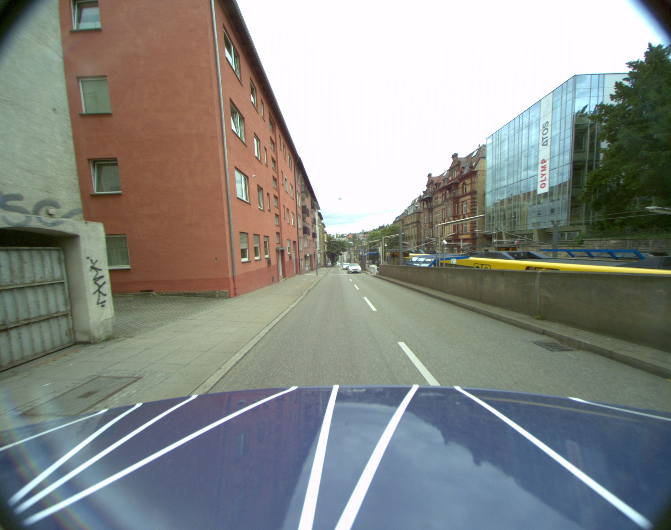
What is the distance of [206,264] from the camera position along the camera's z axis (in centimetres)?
930

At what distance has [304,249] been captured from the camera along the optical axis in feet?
104

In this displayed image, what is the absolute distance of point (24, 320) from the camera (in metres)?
3.48

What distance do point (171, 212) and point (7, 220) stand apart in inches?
256

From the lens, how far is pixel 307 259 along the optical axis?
129 feet

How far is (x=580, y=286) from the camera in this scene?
422cm

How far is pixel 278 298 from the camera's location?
1074 cm

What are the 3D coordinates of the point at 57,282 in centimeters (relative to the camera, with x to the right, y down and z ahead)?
(-458, 24, 386)

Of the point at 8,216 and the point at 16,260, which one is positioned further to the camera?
the point at 16,260

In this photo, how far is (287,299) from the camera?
10525 millimetres

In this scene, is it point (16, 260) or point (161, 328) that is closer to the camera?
point (16, 260)

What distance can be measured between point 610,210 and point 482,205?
66.7 ft

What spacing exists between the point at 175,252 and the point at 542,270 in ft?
45.9

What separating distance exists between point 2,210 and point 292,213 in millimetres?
21666

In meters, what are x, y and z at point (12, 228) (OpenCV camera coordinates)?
(-4.31, -0.53, 3.14)

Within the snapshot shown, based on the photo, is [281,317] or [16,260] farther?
[281,317]

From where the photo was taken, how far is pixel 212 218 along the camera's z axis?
913 centimetres

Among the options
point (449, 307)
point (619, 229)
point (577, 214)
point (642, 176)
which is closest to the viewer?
point (449, 307)

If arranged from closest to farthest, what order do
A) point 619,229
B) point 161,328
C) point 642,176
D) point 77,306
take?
point 77,306
point 161,328
point 642,176
point 619,229

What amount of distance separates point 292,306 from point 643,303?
27.9 feet

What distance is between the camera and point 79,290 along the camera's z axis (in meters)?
3.93

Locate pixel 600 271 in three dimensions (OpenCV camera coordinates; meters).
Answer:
(7.69, 0.11, 6.87)

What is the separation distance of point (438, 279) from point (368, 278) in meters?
12.8
